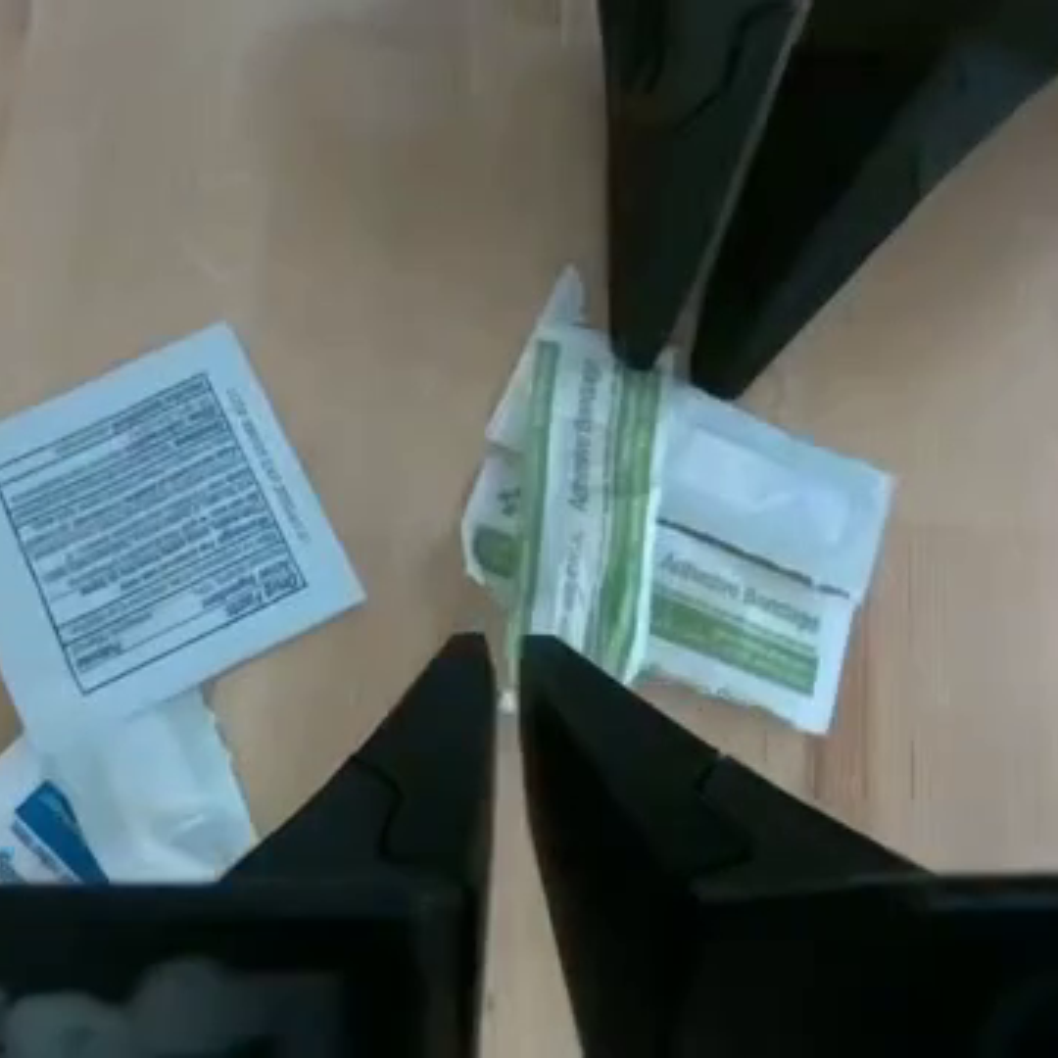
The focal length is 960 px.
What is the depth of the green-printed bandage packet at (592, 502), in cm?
14.9
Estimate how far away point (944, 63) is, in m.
0.118
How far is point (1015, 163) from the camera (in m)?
0.162
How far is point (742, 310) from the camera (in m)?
0.142
